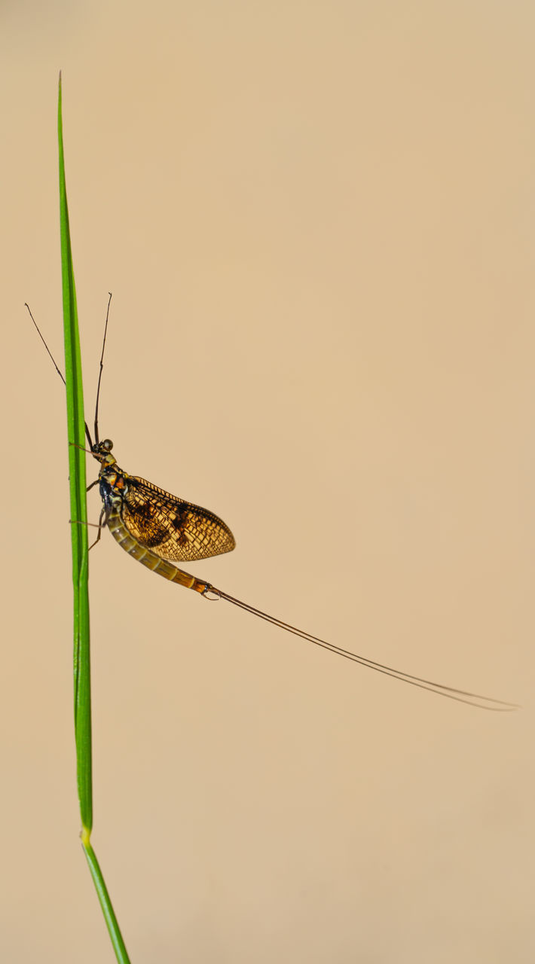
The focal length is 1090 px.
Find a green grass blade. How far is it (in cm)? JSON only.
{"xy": [75, 505], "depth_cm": 11.9}
